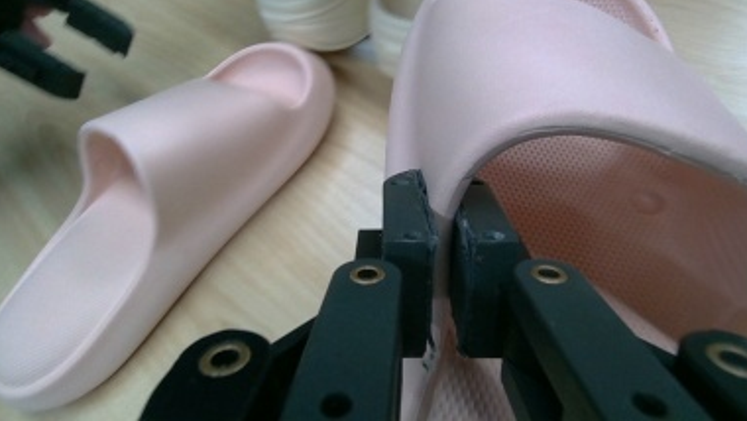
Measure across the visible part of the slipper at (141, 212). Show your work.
Actual size ≈ 9.5 cm
Endpoints: (81, 158), (201, 266)
Apparent size = √((201 - 81)² + (266 - 158)²) = 161 px
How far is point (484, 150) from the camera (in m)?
0.086
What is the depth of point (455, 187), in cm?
8.9
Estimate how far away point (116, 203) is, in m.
0.264
